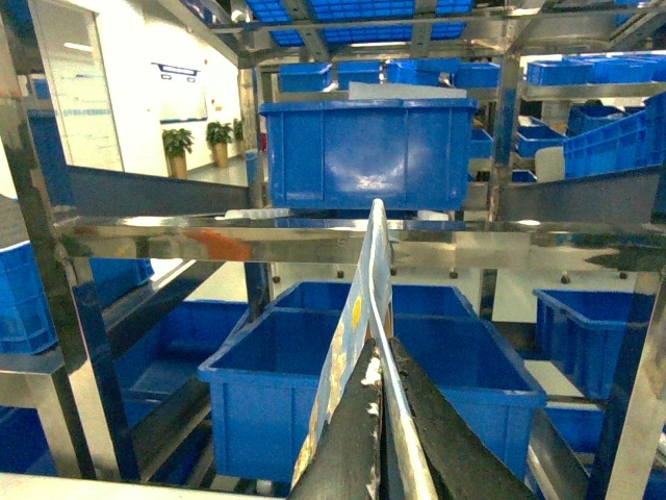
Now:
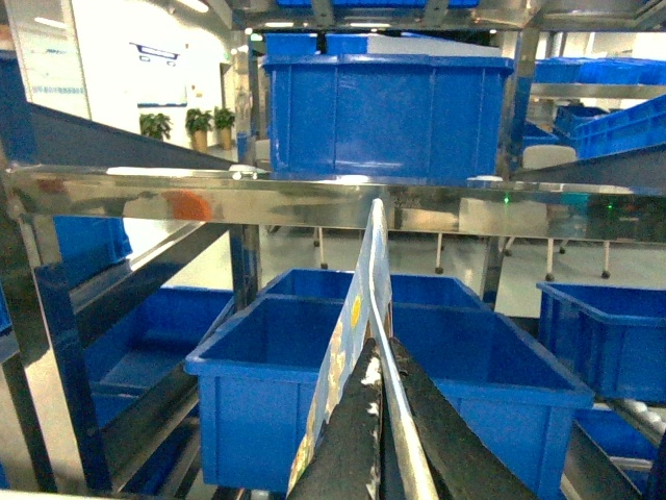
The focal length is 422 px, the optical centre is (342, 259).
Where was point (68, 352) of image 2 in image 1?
[102, 364]
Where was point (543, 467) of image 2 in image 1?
[507, 459]
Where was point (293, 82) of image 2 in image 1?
[286, 126]
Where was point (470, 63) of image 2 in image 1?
[438, 104]
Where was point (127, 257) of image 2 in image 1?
[150, 279]
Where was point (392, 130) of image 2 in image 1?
[374, 164]
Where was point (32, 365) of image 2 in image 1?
[75, 375]
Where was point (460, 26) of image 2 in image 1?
[446, 54]
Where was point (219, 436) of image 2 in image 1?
[228, 434]
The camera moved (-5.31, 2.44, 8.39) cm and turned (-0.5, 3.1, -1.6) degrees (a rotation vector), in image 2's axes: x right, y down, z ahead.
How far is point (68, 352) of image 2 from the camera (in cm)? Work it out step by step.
Match in image 1: (102, 364)
Lens distortion: small
Without the rotation = (102, 364) rotated by (0.5, -3.1, 1.6) degrees = (68, 356)
Disparity in y = 356 - 352 = 4 px, too small to triangulate
Depth by eye ≈ 43.8 cm
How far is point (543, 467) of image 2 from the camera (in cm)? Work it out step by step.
Match in image 1: (507, 459)
Lens distortion: small
Without the rotation = (507, 459) rotated by (0.5, -3.1, 1.6) degrees = (475, 455)
Disparity in x = 475 - 543 = -68 px
Pixels from centre = 475 - 342 = 133 px
Depth = (focal length · move right - pixels from centre · move ahead) / disparity = (422 · (-5.31) - 133 · 8.39) / (-68) = (-2240.82 - 1115.87) / (-68) = -3356.69 / (-68) = 49.4 cm
